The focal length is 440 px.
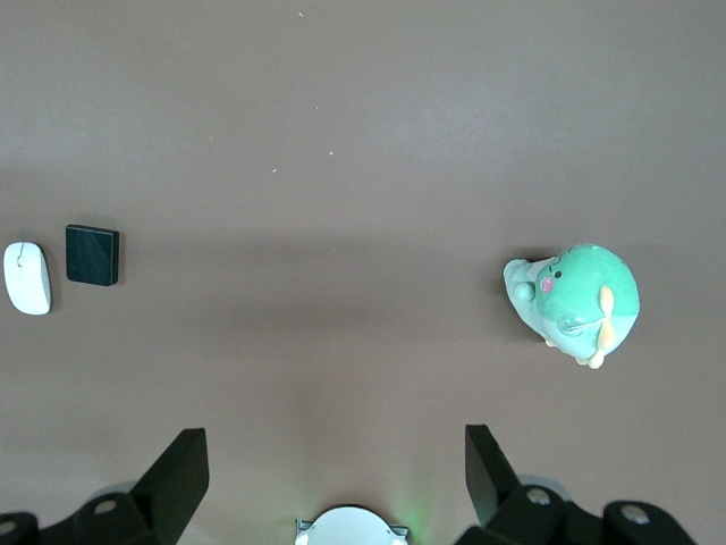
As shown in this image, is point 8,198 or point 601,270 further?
point 8,198

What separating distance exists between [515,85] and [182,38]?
0.44 m

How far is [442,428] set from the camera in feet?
2.24

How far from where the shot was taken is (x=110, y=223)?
2.114 ft

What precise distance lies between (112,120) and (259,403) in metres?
0.47

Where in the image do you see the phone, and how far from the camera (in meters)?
[93,256], 0.638 meters

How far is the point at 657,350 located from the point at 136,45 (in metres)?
0.84

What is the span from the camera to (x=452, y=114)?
0.58m

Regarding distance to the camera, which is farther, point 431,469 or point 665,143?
point 431,469

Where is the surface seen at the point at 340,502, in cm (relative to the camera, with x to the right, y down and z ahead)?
(-4.1, 38.0, 72.8)

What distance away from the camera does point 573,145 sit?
575 millimetres

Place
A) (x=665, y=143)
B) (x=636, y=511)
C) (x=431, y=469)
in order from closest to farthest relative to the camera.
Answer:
(x=636, y=511) → (x=665, y=143) → (x=431, y=469)

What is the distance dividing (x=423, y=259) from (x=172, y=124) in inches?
15.63

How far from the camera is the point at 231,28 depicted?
57.2 cm

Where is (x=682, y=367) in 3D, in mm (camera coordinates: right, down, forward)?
(462, 136, 633)

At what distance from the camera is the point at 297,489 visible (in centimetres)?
72.8

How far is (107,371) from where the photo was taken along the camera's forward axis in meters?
0.70

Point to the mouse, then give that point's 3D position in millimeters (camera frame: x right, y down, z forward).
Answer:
[27,277], at (-506, 5, 651)

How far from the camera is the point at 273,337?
668 mm
